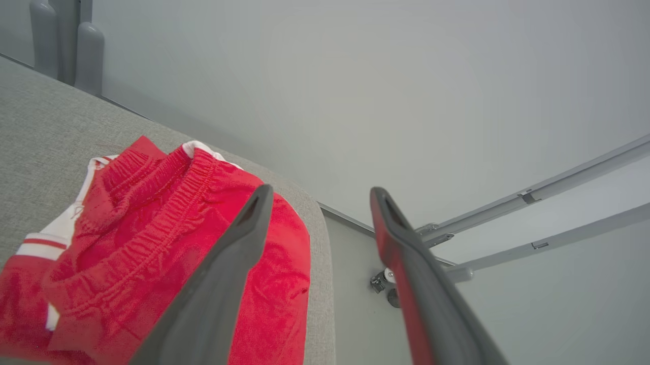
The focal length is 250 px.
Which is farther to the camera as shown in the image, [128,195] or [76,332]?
[128,195]

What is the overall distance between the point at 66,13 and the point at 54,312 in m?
0.511

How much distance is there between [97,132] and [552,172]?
91.9 cm

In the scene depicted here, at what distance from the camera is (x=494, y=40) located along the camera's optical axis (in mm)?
415

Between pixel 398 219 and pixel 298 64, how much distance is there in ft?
1.447

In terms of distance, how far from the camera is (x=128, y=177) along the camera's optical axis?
194 mm

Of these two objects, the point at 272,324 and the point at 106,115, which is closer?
the point at 272,324

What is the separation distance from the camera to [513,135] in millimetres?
562

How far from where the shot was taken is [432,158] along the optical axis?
0.646m

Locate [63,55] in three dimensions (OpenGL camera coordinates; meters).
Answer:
(-0.474, 0.226, -0.422)

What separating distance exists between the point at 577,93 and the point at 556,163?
0.230 m

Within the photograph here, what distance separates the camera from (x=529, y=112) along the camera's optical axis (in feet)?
1.672

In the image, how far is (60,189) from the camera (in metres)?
0.174

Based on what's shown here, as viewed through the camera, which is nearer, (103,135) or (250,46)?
(103,135)

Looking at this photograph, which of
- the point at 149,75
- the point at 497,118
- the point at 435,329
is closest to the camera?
the point at 435,329

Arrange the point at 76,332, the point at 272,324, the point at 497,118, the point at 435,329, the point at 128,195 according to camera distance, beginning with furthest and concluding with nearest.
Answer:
the point at 497,118, the point at 272,324, the point at 128,195, the point at 76,332, the point at 435,329

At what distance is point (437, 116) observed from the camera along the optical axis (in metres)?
0.547

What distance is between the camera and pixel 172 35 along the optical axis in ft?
1.349

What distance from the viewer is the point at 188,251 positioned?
0.184 m

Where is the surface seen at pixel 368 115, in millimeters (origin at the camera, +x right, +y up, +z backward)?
(98, 143, -550)

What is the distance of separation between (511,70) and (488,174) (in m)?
0.313

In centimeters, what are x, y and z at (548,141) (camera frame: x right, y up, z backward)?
(52.7, 9.0, -56.7)

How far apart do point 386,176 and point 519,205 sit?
0.364 metres
